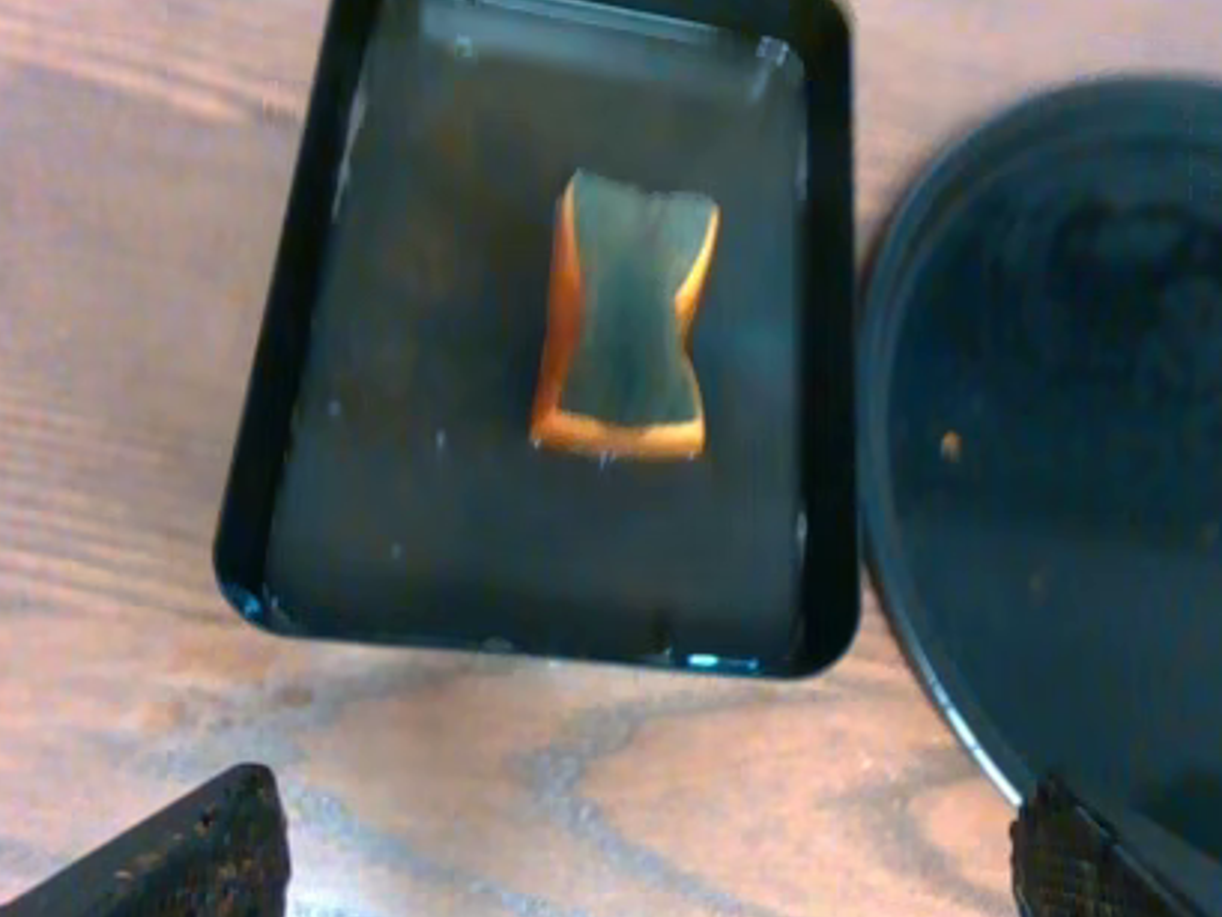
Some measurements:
### check: width of the orange-and-green sponge < 28 millimetres?
No

### depth from camera for the smaller rectangular black tray
Say it as you would aloud.
Three hundred fifteen millimetres

### From the orange-and-green sponge near (631,312), how far is the smaller rectangular black tray near (303,386)? Say it as you would aloud.
One hundred ten millimetres

### The orange-and-green sponge — real length? Say it as you would aloud.
Ninety-two millimetres

### depth of the orange-and-green sponge
Say it as you would aloud.
Three hundred fifteen millimetres

